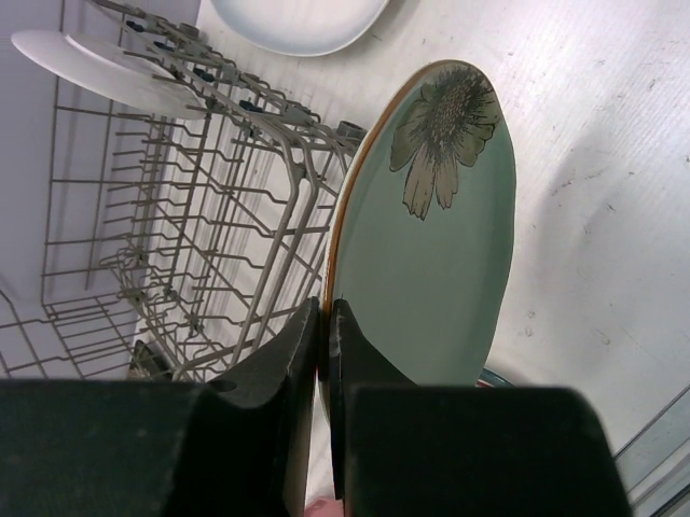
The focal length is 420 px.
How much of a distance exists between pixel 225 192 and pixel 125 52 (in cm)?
18.7

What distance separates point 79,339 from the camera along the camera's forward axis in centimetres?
79.7

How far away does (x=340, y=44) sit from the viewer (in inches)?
15.94

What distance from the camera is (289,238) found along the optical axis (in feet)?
1.660

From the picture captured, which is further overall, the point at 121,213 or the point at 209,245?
the point at 121,213

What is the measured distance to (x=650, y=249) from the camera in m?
0.287

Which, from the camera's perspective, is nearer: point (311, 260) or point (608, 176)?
point (608, 176)

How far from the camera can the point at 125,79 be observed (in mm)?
427

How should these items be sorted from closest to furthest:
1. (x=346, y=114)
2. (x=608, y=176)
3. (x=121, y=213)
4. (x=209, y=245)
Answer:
(x=608, y=176) → (x=346, y=114) → (x=209, y=245) → (x=121, y=213)

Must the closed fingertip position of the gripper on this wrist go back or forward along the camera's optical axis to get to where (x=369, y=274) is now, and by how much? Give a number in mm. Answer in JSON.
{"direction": "forward", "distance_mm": 20}

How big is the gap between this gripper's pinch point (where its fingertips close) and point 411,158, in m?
0.072

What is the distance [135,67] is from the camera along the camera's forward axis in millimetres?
450

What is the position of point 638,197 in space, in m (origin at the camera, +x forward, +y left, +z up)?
(0.288, -0.202, 0.046)

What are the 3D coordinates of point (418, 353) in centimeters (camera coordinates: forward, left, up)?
(20.2, -3.5, -4.3)

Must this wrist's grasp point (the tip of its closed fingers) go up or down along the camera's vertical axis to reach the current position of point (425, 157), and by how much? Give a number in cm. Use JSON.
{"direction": "up", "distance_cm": 6.2}

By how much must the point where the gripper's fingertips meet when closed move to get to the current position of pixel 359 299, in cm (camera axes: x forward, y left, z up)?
(1.8, -1.2, 0.3)

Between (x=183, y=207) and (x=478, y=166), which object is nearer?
(x=478, y=166)

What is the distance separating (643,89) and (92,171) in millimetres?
686

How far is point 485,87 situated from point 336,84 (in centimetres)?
28.1

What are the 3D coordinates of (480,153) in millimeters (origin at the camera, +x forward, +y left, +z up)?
(212, -68, 56)

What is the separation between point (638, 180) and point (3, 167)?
71.5cm

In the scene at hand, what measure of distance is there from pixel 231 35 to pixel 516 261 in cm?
46.4

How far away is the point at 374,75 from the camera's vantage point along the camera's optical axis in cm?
41.6

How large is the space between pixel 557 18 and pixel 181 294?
0.605 meters

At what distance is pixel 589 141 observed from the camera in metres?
0.303

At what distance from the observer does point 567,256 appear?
12.65 inches

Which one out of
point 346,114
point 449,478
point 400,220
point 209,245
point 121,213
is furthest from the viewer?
point 121,213
